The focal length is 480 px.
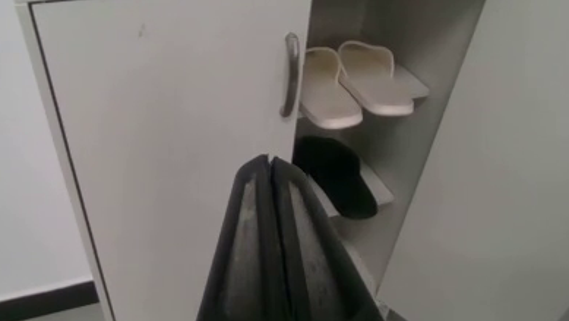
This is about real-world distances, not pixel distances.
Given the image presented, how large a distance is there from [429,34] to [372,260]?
0.392 m

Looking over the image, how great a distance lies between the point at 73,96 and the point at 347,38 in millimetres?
489

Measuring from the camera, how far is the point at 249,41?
404mm

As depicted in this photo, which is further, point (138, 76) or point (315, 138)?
point (315, 138)

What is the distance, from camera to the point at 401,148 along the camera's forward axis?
2.338ft

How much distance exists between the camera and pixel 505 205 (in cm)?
59.2

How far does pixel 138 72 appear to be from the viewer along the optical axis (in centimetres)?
37.8

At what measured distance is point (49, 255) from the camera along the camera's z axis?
782mm

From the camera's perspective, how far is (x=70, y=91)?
36.2 cm

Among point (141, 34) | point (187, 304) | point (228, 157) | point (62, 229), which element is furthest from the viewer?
point (62, 229)

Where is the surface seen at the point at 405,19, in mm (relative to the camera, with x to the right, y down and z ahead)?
(155, -182, 658)

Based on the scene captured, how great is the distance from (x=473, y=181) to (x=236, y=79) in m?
0.340

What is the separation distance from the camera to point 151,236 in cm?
49.2

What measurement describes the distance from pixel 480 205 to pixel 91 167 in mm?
460

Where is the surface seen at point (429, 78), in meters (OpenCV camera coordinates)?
(0.178, -0.102, 0.632)

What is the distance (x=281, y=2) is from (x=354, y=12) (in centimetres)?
37.2

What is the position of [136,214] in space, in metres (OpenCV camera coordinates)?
(-0.149, 0.054, 0.467)

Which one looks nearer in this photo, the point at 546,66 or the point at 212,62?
the point at 212,62

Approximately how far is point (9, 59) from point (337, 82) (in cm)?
40.8

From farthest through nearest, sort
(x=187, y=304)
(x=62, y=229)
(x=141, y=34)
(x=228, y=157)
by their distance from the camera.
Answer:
(x=62, y=229)
(x=187, y=304)
(x=228, y=157)
(x=141, y=34)

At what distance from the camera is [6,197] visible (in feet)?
2.236

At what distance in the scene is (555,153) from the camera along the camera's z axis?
529 millimetres

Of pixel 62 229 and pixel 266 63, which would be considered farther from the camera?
pixel 62 229
